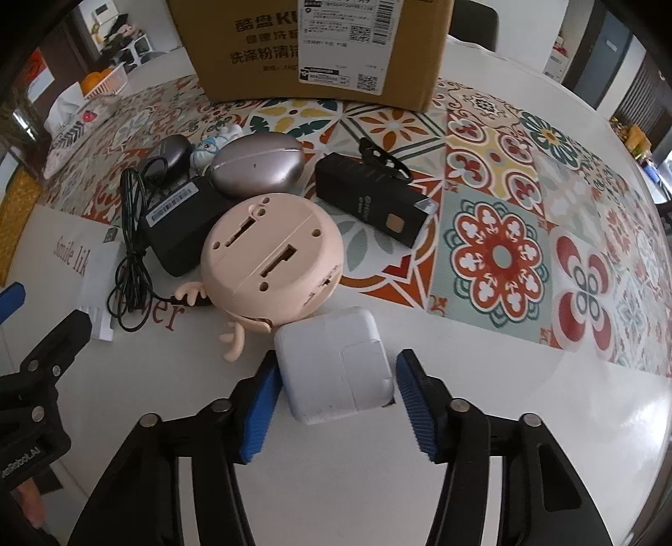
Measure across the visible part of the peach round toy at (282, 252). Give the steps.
Real size ≈ 6.8 cm
Edges: (214, 305), (329, 216)
Size in the image = √((329 - 214)² + (305 - 216)²) = 145 px
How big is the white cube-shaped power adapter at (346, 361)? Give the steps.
Real size ≈ 4.3 cm
Edges: (282, 379), (384, 351)
Size in the image = √((384 - 282)² + (379 - 351)²) = 106 px
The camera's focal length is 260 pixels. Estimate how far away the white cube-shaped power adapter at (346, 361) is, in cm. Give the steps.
Distance = focal length × real size / size in the image = 260 × 4.3 / 106 = 10.5 cm
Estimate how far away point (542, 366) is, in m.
0.12
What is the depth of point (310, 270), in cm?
10.9
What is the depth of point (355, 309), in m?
0.11
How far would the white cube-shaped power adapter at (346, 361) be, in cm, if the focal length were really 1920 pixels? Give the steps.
Distance = focal length × real size / size in the image = 1920 × 4.3 / 106 = 77.9 cm
